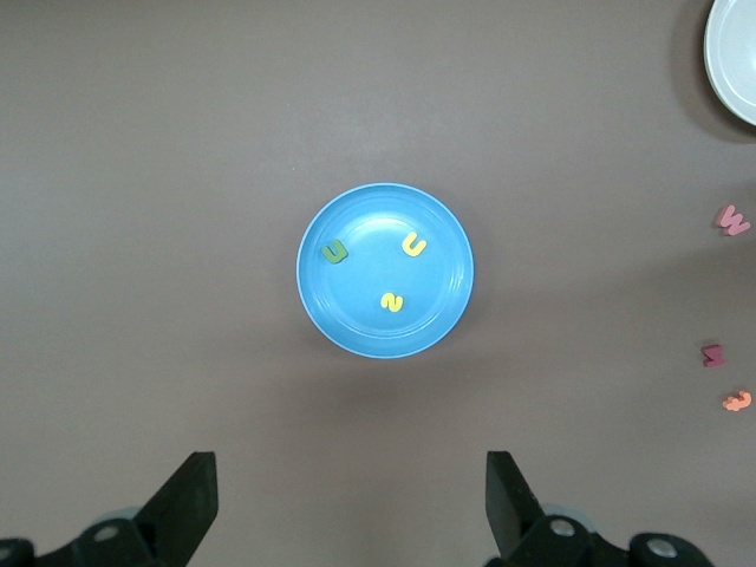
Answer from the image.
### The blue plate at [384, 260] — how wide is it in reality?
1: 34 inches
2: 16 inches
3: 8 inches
3: 8 inches

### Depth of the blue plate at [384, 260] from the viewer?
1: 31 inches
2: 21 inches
2: 21 inches

